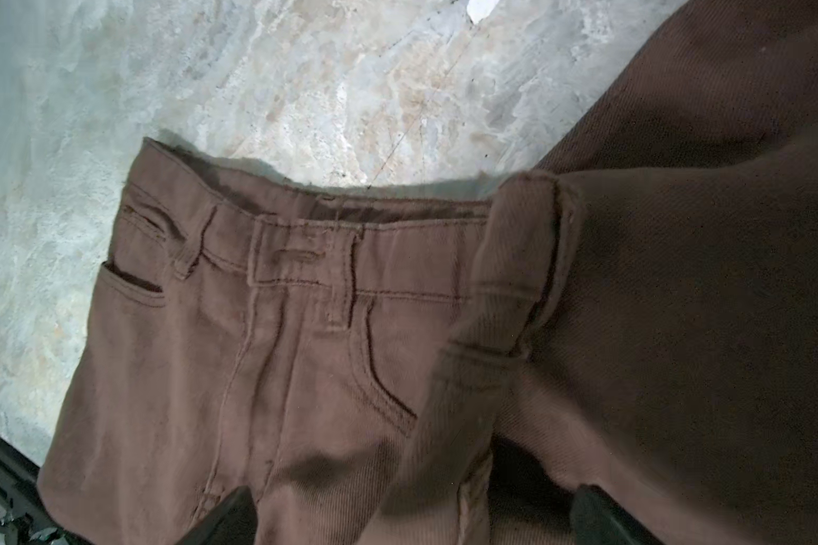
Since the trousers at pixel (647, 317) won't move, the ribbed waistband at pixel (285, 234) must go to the right in the image to meet it.
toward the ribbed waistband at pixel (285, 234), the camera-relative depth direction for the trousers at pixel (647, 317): farther
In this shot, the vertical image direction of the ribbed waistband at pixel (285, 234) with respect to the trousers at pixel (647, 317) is up.
